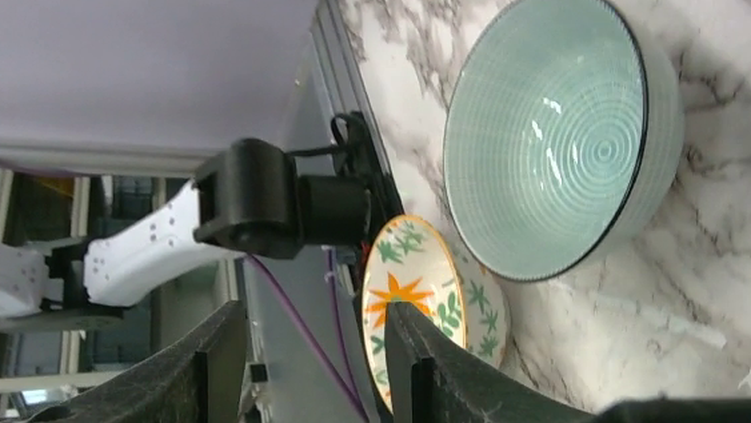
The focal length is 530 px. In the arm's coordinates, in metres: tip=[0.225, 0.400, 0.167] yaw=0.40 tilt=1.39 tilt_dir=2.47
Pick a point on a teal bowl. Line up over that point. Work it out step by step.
Teal bowl: pixel (551, 136)
Where the gripper would land: (683, 310)
Error right in the picture ≈ -0.039 m
Error up in the picture ≈ 0.083 m
Picture right, in the arm's axes = (cos(yaw), sin(yaw)) = (cos(0.40), sin(0.40)) = (0.921, 0.389)
Picture up, in the arm's axes = (-sin(yaw), cos(yaw)) = (-0.389, 0.921)
Move = error right * picture right + error up * picture up = -0.039 * (0.921, 0.389) + 0.083 * (-0.389, 0.921) = (-0.068, 0.061) m
New position = tip + move = (0.225, 0.400) + (-0.068, 0.061) = (0.157, 0.461) m
Distance to move = sqrt((-0.068)^2 + 0.061^2) = 0.091 m
Lined up before moving (within 0.02 m)? 0.091 >= 0.02, so no
